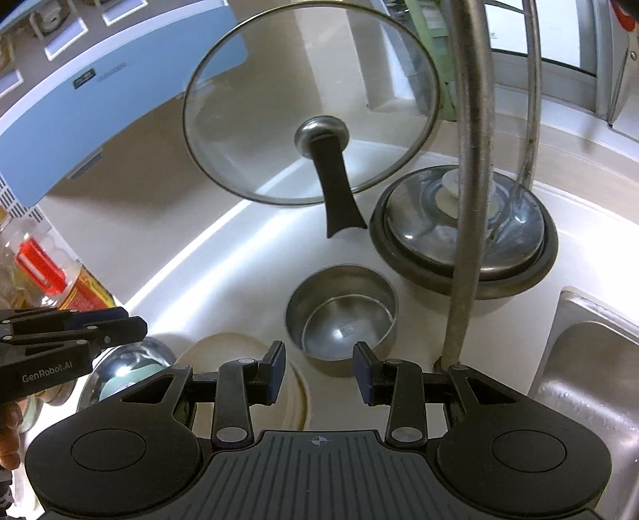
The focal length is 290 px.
Input: Straight-line distance, the point at (230,395) to the shiny steel bowl at (127,372)?
Output: around 363 millimeters
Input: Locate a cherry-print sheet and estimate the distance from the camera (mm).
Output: not found
